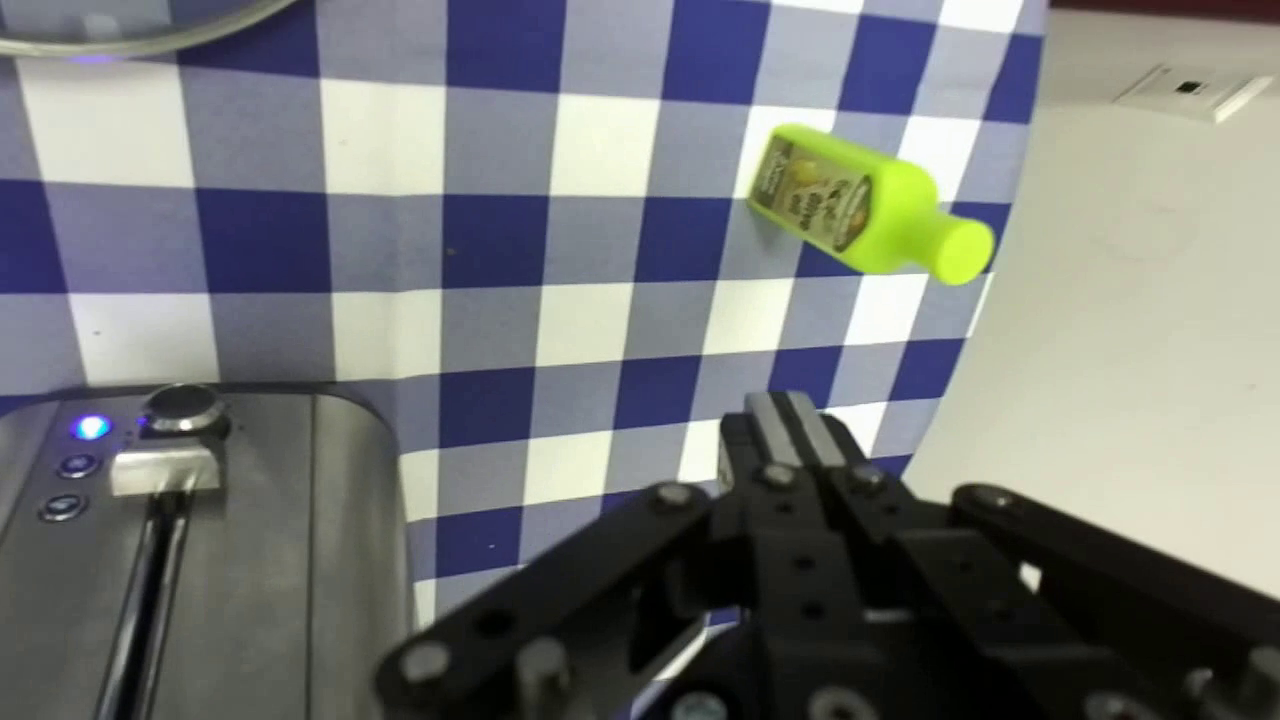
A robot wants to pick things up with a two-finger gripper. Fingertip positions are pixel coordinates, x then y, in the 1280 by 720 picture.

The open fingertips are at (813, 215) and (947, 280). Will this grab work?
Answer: Yes

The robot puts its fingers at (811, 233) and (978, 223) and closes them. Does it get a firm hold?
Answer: Yes

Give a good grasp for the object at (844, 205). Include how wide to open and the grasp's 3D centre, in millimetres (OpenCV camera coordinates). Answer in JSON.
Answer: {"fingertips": [[888, 288], [913, 154]], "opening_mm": 48, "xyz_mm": [90, -48, 255]}

